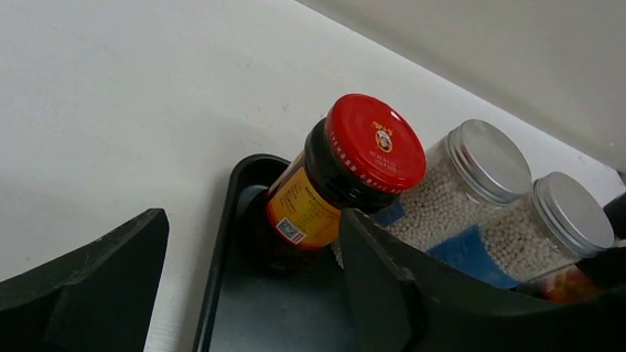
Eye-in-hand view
- the silver-lidded jar at (553, 227) distance from fingertips (mm): 222
- hand lateral shift for the red-capped jar at (363, 156) (mm; positive means right): +57
- the red-capped jar at (363, 156) distance to camera (mm): 227
